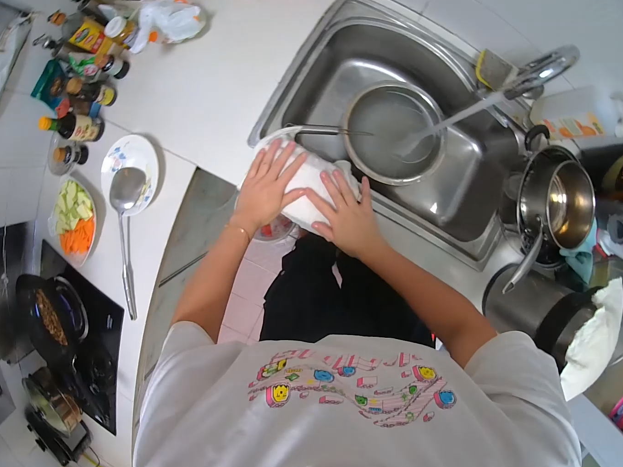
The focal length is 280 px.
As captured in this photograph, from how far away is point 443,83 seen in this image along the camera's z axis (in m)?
0.585

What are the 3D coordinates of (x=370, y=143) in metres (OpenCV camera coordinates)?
(0.146, -0.227, 0.669)

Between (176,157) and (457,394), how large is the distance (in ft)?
2.019

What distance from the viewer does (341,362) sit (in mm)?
281

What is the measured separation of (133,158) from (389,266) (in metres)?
0.575

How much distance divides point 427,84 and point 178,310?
0.739 m

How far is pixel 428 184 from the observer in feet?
2.698

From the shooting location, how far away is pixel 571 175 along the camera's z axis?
44.8 centimetres

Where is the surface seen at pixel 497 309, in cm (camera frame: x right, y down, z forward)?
(40.4, 16.3, 49.7)

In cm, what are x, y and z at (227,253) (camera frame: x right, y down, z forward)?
(-12.7, 3.0, 41.1)

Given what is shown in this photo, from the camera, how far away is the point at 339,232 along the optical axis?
1.687 feet

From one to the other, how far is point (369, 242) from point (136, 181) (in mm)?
508

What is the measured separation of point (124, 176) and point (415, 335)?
0.683m

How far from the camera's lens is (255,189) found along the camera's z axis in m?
0.503

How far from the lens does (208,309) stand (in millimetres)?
356

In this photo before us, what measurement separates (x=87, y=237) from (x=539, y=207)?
1.044 metres

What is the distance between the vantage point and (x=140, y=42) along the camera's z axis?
1.177 ft

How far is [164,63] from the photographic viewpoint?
20.68 inches
